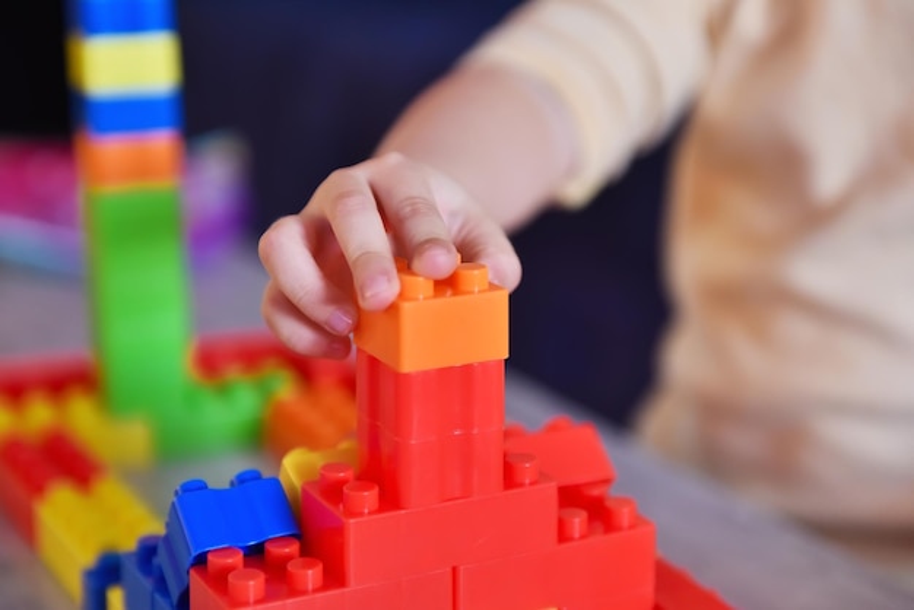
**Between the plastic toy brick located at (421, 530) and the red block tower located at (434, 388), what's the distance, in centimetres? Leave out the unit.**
4

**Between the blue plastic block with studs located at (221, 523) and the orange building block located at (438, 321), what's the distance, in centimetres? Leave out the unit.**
8

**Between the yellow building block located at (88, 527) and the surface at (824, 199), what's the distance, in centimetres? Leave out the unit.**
33

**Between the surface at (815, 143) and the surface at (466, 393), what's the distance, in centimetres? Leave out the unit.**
34

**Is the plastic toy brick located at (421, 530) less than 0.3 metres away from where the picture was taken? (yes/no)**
No

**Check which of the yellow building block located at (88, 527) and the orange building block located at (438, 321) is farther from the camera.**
yellow building block

